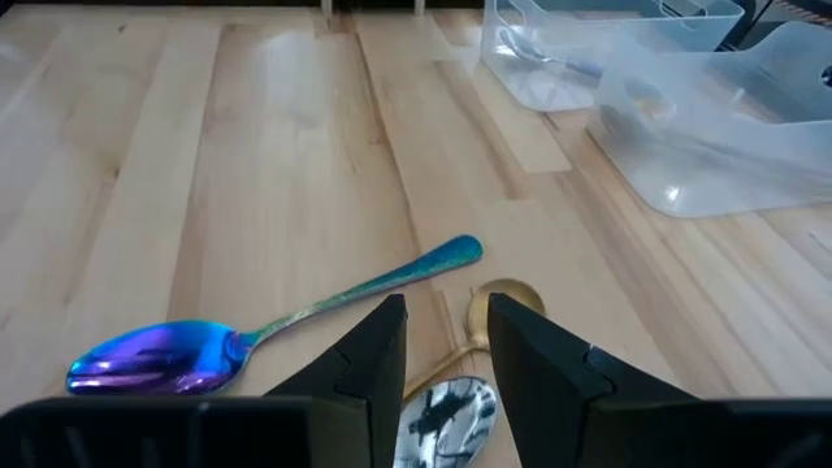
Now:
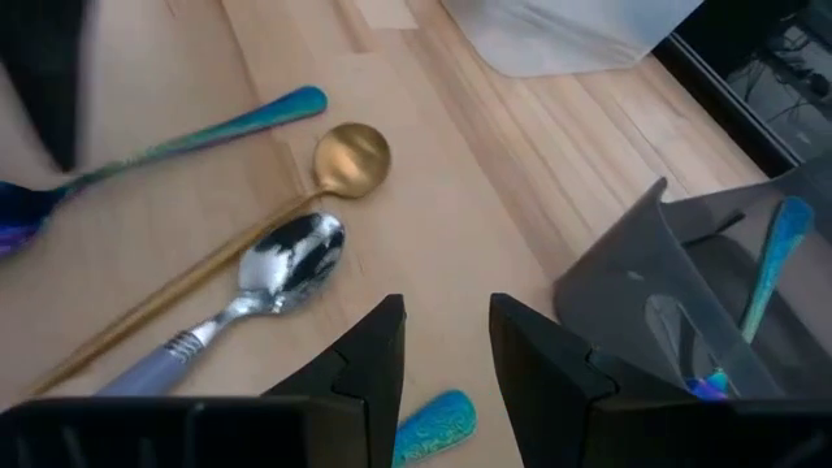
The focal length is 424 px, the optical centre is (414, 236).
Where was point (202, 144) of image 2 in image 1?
[369, 294]
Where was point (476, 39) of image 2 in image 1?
[635, 178]
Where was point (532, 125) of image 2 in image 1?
[706, 273]
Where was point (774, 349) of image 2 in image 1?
out of view
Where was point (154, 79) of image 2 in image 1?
[336, 231]
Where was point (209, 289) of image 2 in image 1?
hidden
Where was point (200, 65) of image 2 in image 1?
[373, 217]
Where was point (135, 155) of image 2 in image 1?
[316, 302]
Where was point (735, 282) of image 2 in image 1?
out of view
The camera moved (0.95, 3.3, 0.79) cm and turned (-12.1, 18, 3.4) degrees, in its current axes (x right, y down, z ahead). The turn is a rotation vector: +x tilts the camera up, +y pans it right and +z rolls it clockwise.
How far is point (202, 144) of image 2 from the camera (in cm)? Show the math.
Match in image 1: (369, 294)
Lens distortion: small
With the camera's turn undone = (369, 294) rotated by (12.1, -18, -3.4) degrees = (226, 211)
Shift in y = 211 - 144 = 67 px
Pixels from centre = 211 - 236 = -25 px
Depth = (focal length · move down - pixels from centre · move ahead) / shift = (424 · 3.3 - (-25) · 0.79) / 67 = (1399.2 - (-19.75)) / 67 = 1418.95 / 67 = 21.2 cm
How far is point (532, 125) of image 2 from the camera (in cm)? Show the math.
Match in image 1: (706, 273)
Lens distortion: small
With the camera's turn undone = (706, 273) rotated by (12.1, -18, -3.4) degrees = (540, 172)
Shift in y = 172 - 125 = 47 px
Pixels from centre = 172 - 236 = -64 px
Depth = (focal length · move down - pixels from centre · move ahead) / shift = (424 · 3.3 - (-64) · 0.79) / 47 = (1399.2 - (-50.56)) / 47 = 1449.76 / 47 = 30.8 cm
